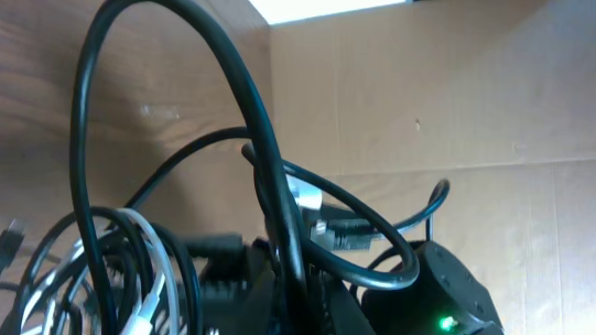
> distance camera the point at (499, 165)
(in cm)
About 83.4 cm.
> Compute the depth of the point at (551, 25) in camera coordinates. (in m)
About 0.793 m.
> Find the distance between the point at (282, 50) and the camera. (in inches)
About 37.3 in.
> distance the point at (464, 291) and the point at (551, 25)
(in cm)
About 85.2 cm.
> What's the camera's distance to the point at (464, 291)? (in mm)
About 206 mm.
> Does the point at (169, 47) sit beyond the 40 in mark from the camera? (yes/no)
No.
